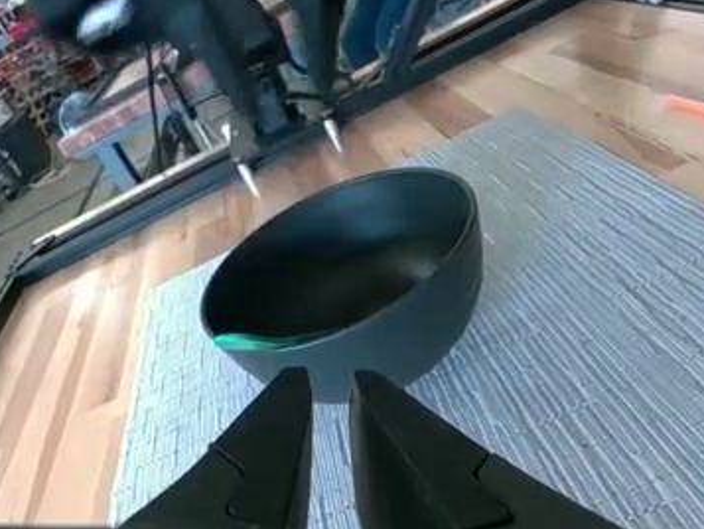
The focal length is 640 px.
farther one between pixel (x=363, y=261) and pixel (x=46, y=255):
pixel (x=46, y=255)
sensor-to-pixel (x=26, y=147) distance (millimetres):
4391
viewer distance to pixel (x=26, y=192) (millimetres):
4408
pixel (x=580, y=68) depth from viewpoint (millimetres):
581
